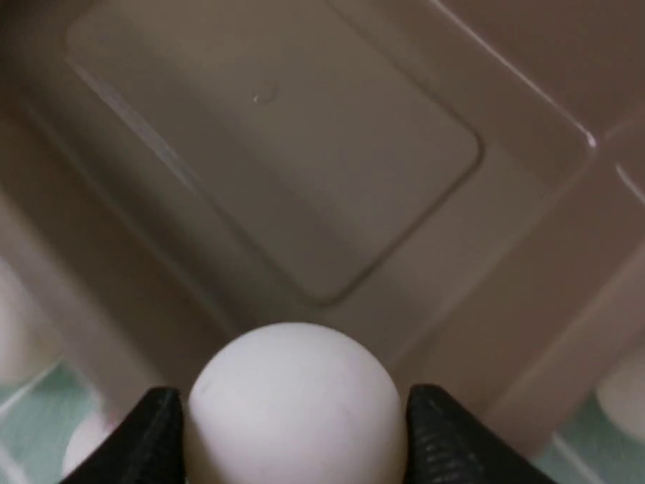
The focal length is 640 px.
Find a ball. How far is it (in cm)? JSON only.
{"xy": [294, 414], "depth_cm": 10.1}
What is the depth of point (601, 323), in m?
0.170
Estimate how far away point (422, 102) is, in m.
0.300
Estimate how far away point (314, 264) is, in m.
0.278
